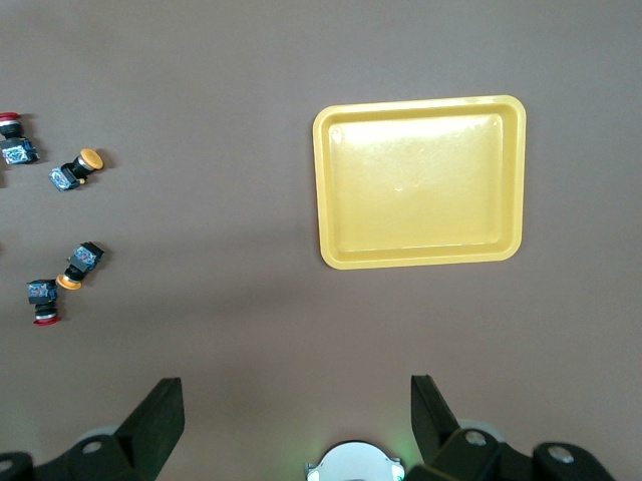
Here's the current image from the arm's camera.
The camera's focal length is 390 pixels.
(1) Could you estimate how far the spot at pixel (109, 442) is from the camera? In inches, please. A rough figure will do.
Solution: About 4 inches from the camera.
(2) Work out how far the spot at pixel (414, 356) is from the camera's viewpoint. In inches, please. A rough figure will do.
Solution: Roughly 28 inches from the viewpoint.
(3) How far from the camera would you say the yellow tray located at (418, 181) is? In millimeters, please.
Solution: 648 millimeters from the camera.
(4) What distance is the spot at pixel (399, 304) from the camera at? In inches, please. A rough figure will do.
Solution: 27 inches, roughly.
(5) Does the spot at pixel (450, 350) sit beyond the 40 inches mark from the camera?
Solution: no
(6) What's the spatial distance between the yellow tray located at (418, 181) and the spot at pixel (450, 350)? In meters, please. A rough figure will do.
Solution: Best guess: 0.31 meters.
